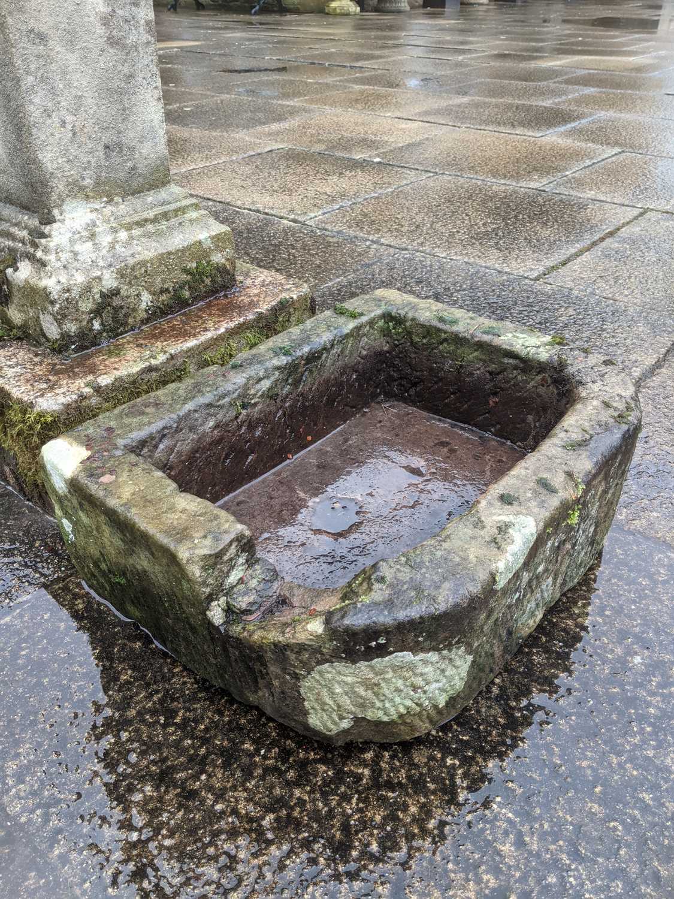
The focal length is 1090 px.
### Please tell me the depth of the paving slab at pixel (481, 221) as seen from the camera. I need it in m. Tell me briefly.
Estimated at 2.50 m.

